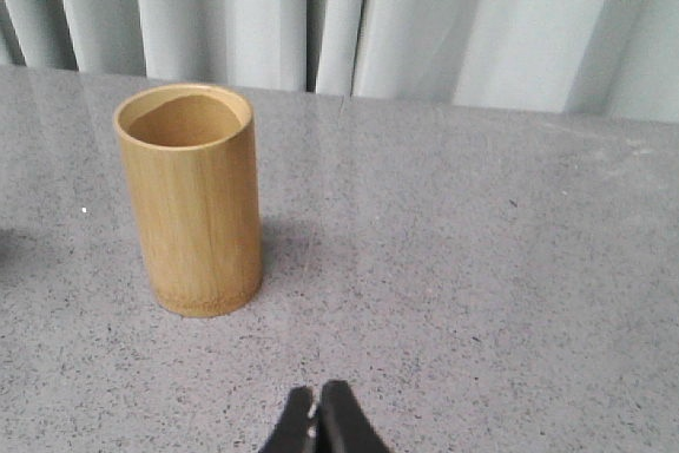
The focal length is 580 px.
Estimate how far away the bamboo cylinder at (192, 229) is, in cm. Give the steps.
Actual span ≈ 14.6 cm
Endpoints: (181, 84), (199, 315)
Apparent span = √((199 - 181)² + (315 - 84)²) = 232 px
Depth = focal length × actual span / apparent span = 580 × 14.6 / 232 = 36.5 cm
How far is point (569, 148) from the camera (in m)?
0.58
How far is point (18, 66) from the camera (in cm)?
67.5
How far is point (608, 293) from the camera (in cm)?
42.1
